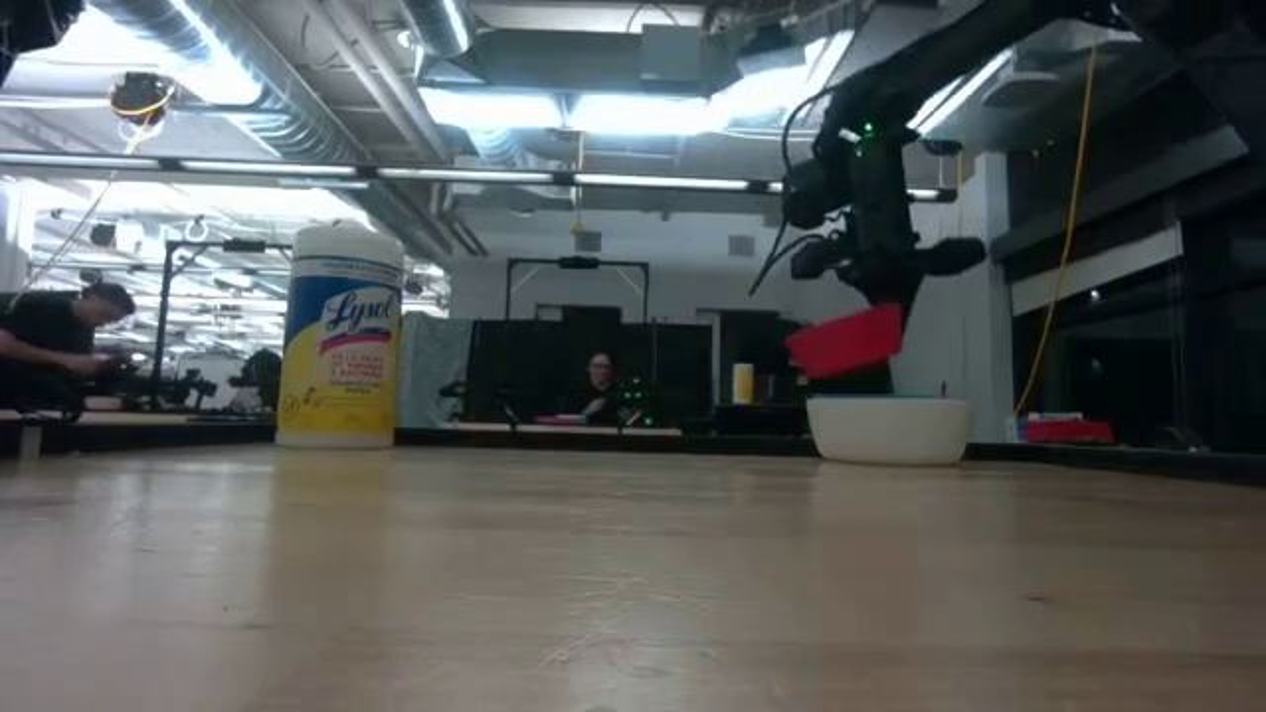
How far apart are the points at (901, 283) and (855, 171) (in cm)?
12.5
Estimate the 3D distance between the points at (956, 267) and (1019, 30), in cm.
22.6
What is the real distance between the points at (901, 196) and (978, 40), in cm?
14.7
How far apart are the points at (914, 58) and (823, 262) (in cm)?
22.0
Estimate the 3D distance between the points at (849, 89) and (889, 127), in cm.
5.7
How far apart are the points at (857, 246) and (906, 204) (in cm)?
6.2
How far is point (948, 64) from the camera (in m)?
0.607
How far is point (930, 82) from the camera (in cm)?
62.9
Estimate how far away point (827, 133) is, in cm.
67.7
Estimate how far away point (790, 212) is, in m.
0.734
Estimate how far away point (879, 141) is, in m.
0.651
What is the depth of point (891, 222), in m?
0.638
